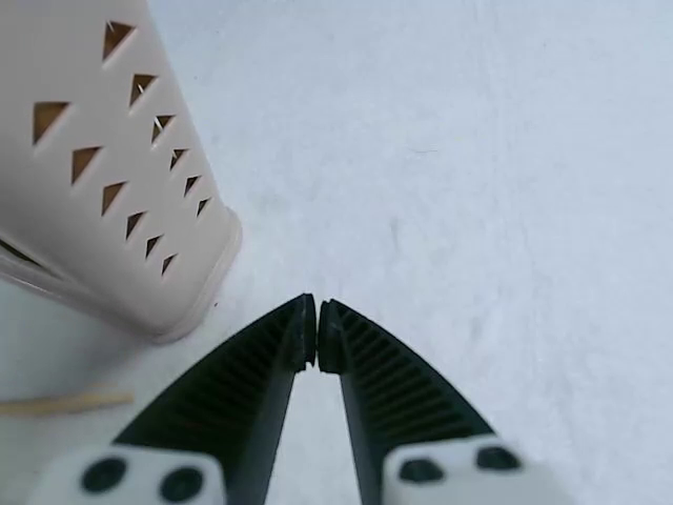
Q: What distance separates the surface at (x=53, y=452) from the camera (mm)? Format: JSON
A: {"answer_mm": 193}
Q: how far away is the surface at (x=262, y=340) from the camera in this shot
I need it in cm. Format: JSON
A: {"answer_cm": 11.7}
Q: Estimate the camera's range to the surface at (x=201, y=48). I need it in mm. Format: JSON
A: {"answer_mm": 298}
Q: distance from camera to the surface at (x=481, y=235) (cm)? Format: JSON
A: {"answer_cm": 23.8}
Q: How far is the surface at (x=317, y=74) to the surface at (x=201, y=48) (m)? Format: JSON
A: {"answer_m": 0.076}
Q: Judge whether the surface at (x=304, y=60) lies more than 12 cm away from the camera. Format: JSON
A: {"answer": true}
